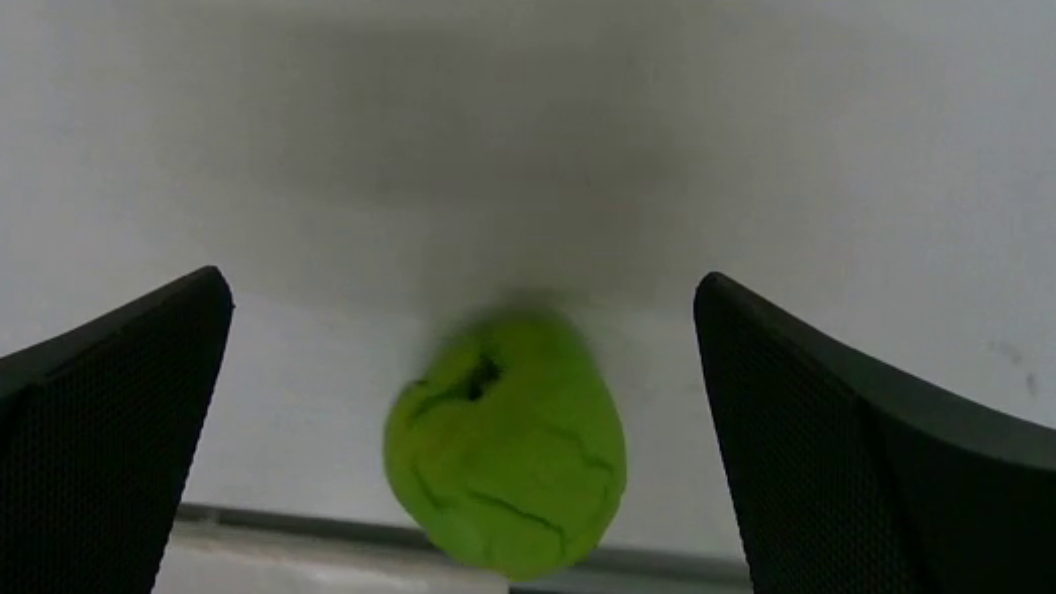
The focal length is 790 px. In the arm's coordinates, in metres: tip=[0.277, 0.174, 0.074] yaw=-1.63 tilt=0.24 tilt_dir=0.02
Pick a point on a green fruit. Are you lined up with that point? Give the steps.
Green fruit: pixel (504, 441)
Where the gripper would land: (476, 104)
Error right in the picture: about 0.008 m
Error up in the picture: about -0.073 m
Picture right, in the arm's axes = (cos(yaw), sin(yaw)) = (cos(-1.63), sin(-1.63)) = (-0.059, -0.998)
Picture up, in the arm's axes = (-sin(yaw), cos(yaw)) = (0.998, -0.059)
Move = error right * picture right + error up * picture up = 0.008 * (-0.059, -0.998) + (-0.073) * (0.998, -0.059) = (-0.073, -0.004) m
New position = tip + move = (0.277, 0.174) + (-0.073, -0.004) = (0.204, 0.170) m
Length of the move = sqrt((-0.073)^2 + (-0.004)^2) = 0.073 m
Lined up (within 0.02 m)? 0.073 >= 0.02, so no
